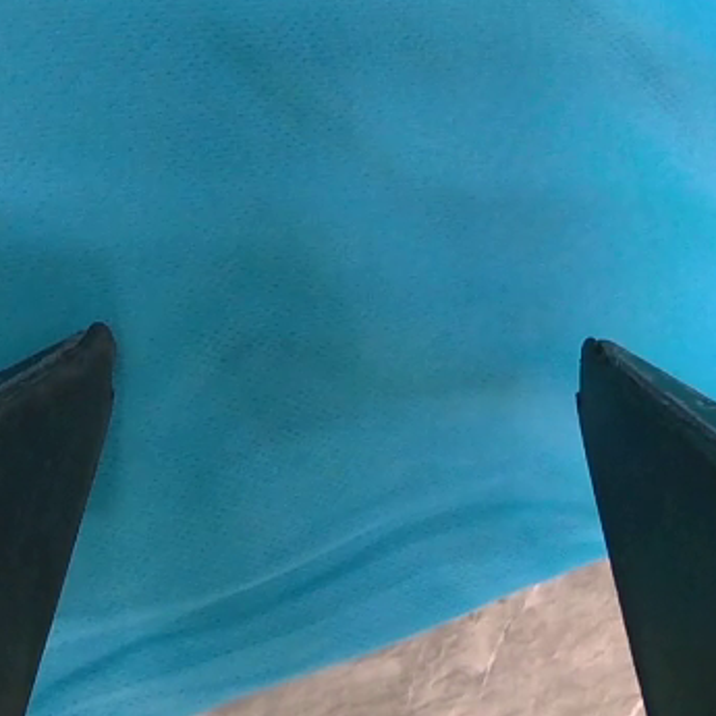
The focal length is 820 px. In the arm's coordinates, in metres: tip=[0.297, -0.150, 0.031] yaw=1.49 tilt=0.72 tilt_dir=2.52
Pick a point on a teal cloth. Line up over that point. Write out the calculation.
Teal cloth: at (370, 79)
Where the gripper would land: (306, 317)
Offset right in the picture ≈ 0.013 m
Offset up in the picture ≈ 0.048 m
Picture right, in the arm's axes = (cos(yaw), sin(yaw)) = (cos(1.49), sin(1.49)) = (0.081, 0.997)
Picture up, in the arm's axes = (-sin(yaw), cos(yaw)) = (-0.997, 0.081)
Move = offset right * picture right + offset up * picture up = 0.013 * (0.081, 0.997) + 0.048 * (-0.997, 0.081) = (-0.047, 0.017) m
Target = tip + move = (0.297, -0.150) + (-0.047, 0.017) = (0.250, -0.133) m
Distance to move = sqrt((-0.047)^2 + 0.017^2) = 0.050 m
Lined up before the move (within 0.02 m)? 0.050 >= 0.02, so no
